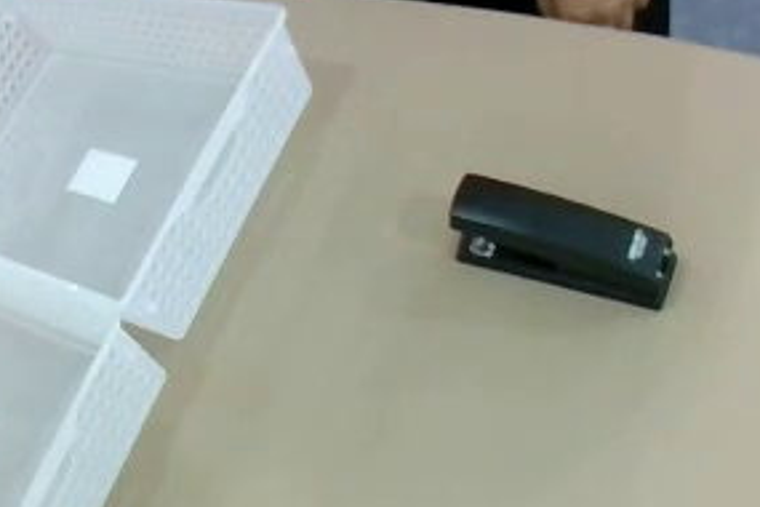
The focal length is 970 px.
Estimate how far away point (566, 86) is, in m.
0.553
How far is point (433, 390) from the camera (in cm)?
51.3
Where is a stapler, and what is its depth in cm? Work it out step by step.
Location: (561, 236)
Edge pixels: (449, 213), (674, 269)
Apparent size = √((674 - 449)² + (269 - 213)²) = 232 px
Real size ≈ 11.8 cm
Distance = focal length · real size / apparent size = 970 · 11.8 / 232 = 49.3 cm
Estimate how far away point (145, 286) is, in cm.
53.8
